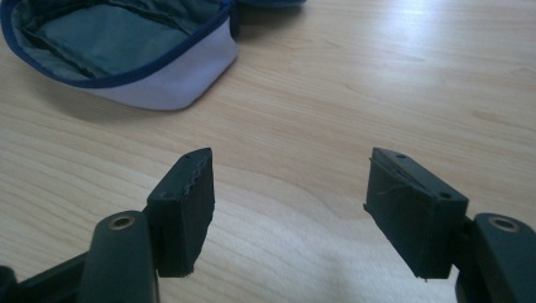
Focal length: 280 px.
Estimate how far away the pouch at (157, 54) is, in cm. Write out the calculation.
Real size ≈ 17.4 cm
Endpoints: (17, 54), (235, 54)
Size in the image = 235 − 17 = 218 px
Distance = focal length × real size / size in the image = 280 × 17.4 / 218 = 22.3 cm
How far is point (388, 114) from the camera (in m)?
0.20
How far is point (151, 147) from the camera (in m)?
0.19
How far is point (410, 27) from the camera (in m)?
0.26
